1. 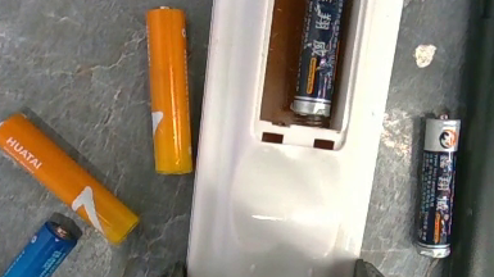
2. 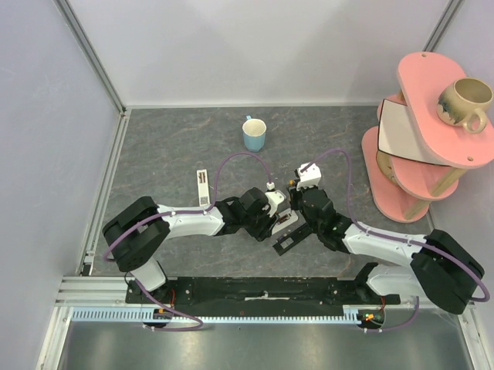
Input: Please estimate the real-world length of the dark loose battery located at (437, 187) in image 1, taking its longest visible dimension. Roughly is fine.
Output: 41 mm.
